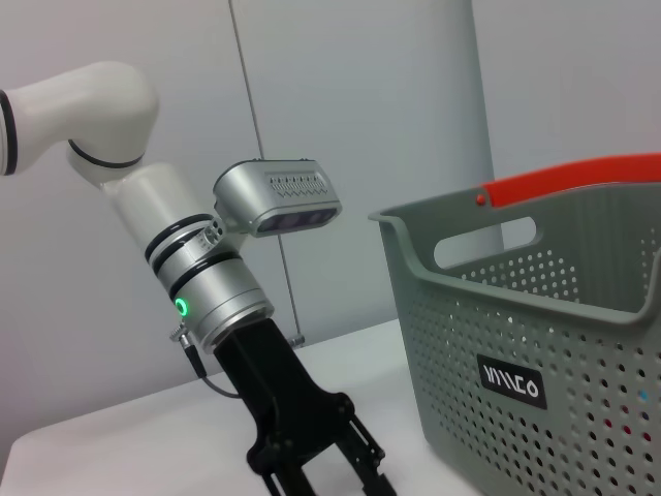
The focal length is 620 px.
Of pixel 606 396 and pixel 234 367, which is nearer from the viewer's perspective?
pixel 606 396

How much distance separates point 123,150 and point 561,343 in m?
0.380

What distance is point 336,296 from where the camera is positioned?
2.964ft

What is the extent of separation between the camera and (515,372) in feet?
1.183

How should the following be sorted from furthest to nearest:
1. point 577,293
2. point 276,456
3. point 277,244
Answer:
point 277,244 → point 577,293 → point 276,456

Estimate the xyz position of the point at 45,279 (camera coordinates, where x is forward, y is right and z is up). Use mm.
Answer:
(775, -357, -36)

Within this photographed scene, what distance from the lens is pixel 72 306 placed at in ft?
2.588

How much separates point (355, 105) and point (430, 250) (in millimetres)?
400

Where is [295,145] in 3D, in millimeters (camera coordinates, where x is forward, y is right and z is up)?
(860, -57, 144)

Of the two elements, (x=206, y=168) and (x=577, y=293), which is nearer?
(x=577, y=293)

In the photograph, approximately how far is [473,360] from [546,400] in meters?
0.065

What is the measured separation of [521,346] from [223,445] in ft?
1.169

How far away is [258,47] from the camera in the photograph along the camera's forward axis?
0.827 metres

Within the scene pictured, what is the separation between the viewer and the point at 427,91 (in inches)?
35.92

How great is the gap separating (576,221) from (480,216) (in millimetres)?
96

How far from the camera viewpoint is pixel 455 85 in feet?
3.036

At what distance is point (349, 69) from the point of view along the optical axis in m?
0.871

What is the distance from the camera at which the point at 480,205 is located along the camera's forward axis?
1.844 ft

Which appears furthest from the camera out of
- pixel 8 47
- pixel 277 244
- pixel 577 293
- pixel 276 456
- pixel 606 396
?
pixel 277 244

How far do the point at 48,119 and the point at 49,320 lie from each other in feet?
1.247

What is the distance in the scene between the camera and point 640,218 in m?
0.557

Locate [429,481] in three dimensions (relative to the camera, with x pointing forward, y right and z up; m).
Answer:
(0.481, 0.070, -0.176)

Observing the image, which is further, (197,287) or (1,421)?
(1,421)
